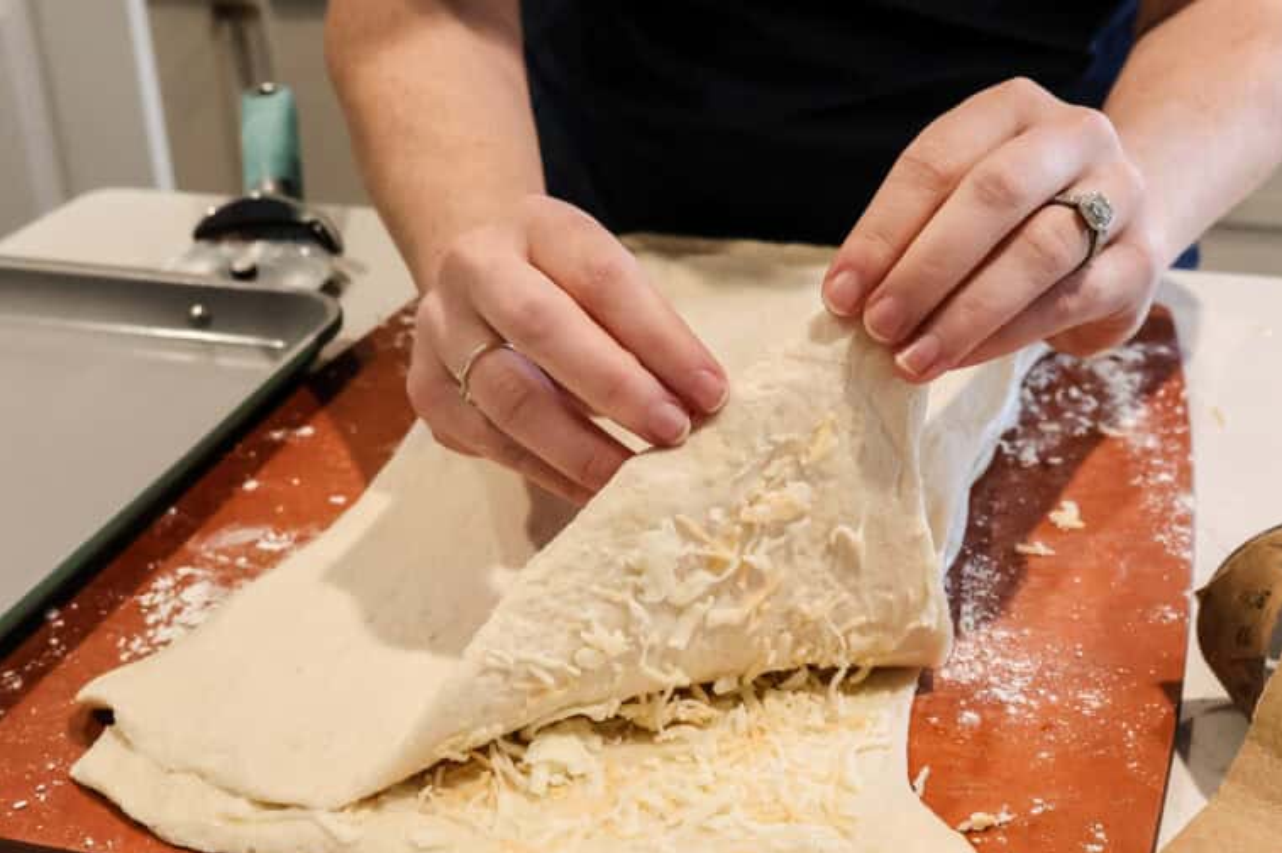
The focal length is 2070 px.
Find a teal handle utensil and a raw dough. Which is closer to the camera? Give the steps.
Teal handle utensil: pixel (270, 141), depth ~ 90.8 cm
Raw dough: pixel (603, 645), depth ~ 55.6 cm
Depths: 55.6 < 90.8
Closer: raw dough
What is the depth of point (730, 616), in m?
0.57
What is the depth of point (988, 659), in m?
0.62
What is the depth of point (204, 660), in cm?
60.1
